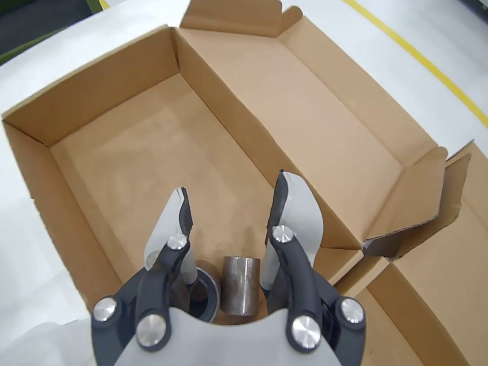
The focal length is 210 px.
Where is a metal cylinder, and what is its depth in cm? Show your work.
Position in the image: (240, 272)
Opposite edges: (239, 315), (242, 257)
Size in pixels = sqrt((242 - 239)**2 + (315 - 257)**2) = 58 px
Actual size ~ 4.6 cm
Depth = focal length * actual size / size in pixels = 210 * 4.6 / 58 = 16.7 cm
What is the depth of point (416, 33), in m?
1.329
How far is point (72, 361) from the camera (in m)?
0.124
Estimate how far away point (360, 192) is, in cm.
20.4
